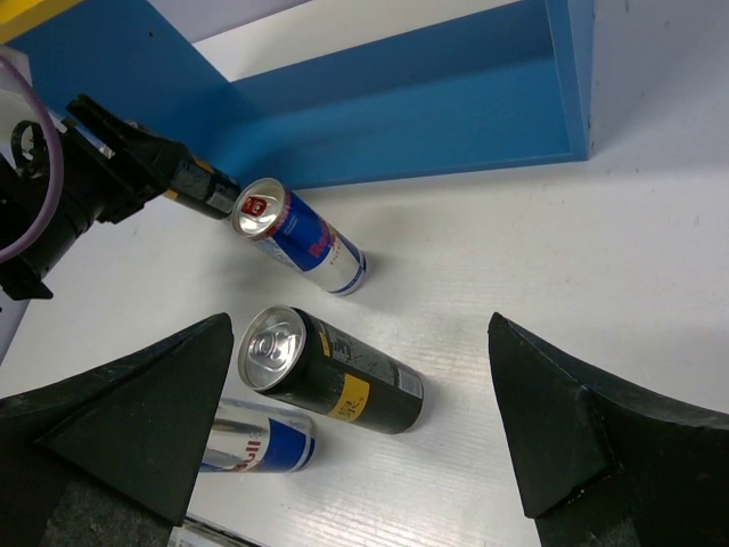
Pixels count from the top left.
Teleop here, how wide is the silver can at x=269, y=215 so I can set the jaws in cm? Round it. Leave out the unit. 5
Judging by the image, how wide do you think the dark can at x=300, y=361 is in cm? Round it. Leave out the unit. 5
I'd like the distance from the camera to the silver can at x=269, y=215. (in cm) Round it. Leave out the unit. 33
From the camera, how far is the dark can at x=300, y=361 in cm? Round it. Leave out the unit. 24
